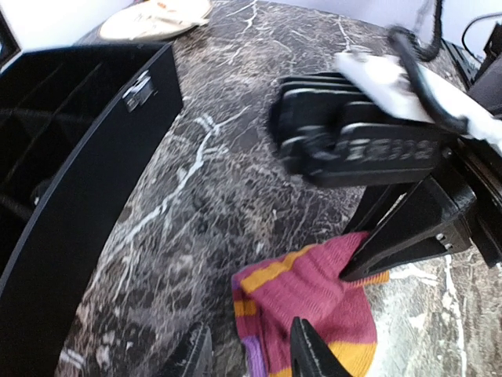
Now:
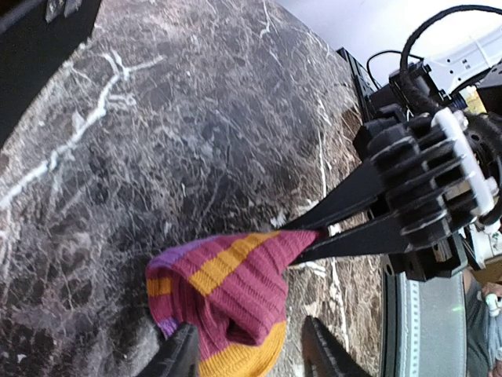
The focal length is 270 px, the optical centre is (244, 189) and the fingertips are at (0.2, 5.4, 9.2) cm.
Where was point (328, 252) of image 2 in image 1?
[376, 249]
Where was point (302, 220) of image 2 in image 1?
[351, 223]
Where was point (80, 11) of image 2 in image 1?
[159, 94]
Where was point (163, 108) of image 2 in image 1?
[252, 149]
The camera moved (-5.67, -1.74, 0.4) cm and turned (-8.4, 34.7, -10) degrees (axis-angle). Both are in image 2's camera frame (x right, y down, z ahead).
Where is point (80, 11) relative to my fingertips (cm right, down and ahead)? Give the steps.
In image 1: (159, 94)
Lens distortion: too large to triangulate
Depth by eye ~ 12.2 cm
Right of the camera ~ -10.4 cm
Down from the camera ~ -11.2 cm
From the fingertips = (right, down, depth) - fingertips = (-10.4, -11.2, 12.2) - (0.2, 5.4, 9.2) = (-10.6, -16.6, 3.0) cm
If I closed now, would that point be between the fingertips? no
